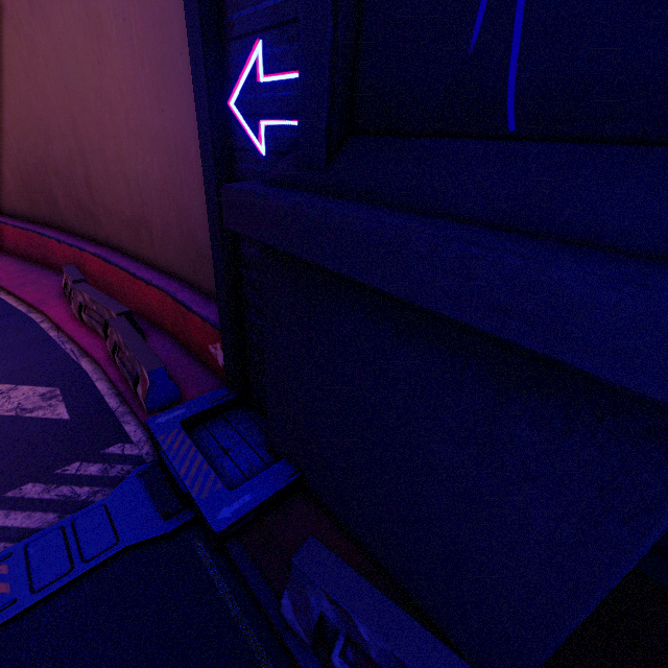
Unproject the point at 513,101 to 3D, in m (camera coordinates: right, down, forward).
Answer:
(1.11, -1.44, 2.07)

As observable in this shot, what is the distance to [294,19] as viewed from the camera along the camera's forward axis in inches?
119

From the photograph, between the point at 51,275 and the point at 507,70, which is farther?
the point at 51,275

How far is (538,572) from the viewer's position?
95.5 inches

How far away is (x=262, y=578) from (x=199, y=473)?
1.61 meters

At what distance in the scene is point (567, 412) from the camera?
1963 mm

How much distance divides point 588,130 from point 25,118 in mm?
14560

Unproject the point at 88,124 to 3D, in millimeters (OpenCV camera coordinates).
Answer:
(-6244, -5316, 8484)

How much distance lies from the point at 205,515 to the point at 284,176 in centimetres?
406

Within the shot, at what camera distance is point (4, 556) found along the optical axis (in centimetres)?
395

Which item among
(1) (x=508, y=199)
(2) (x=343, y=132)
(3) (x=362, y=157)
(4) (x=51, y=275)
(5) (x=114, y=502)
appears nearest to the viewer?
(1) (x=508, y=199)

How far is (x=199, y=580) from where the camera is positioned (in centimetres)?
393

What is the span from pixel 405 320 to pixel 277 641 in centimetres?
362

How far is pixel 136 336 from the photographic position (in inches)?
262

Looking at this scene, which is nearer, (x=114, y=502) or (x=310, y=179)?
(x=310, y=179)

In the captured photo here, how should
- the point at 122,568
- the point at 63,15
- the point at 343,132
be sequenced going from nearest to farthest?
the point at 343,132 < the point at 122,568 < the point at 63,15

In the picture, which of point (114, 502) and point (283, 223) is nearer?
point (283, 223)

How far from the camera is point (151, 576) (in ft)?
12.9

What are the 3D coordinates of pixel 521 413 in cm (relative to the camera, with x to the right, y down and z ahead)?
(122, 52, 217)

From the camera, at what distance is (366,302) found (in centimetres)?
288

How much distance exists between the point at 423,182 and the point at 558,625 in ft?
11.0

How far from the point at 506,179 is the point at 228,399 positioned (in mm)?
5458

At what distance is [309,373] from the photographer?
388 centimetres
